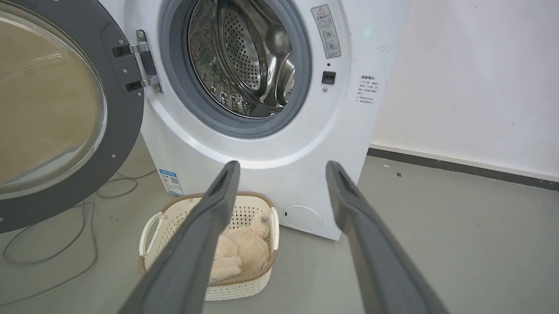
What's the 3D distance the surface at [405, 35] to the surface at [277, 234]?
~75.8 cm.

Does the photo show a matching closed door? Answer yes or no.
No.

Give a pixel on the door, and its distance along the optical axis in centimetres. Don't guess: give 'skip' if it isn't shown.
[118, 131], 46.7 cm

